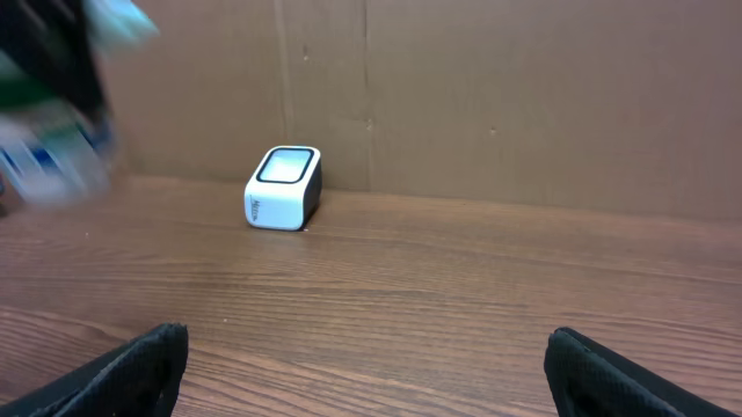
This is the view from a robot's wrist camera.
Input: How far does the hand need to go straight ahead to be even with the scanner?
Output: 413 millimeters
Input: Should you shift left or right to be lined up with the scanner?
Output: left
